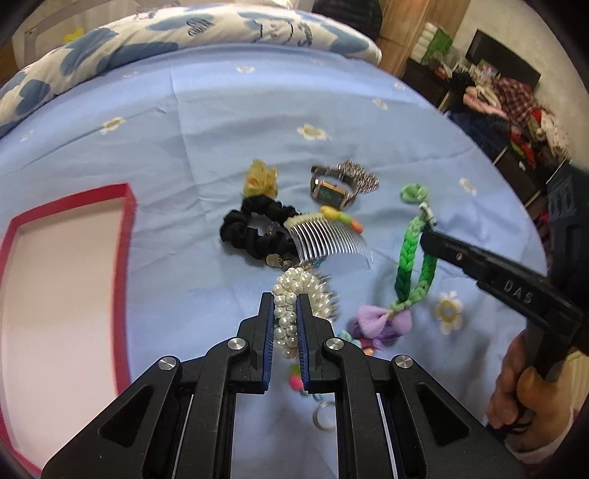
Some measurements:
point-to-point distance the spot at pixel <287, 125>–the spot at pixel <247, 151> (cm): 9.5
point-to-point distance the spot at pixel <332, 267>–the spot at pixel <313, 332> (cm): 11.8
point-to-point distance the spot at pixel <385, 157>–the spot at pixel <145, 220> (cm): 34.3
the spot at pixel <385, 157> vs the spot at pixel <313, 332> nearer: spot at pixel <313, 332>
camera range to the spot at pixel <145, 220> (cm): 18.8
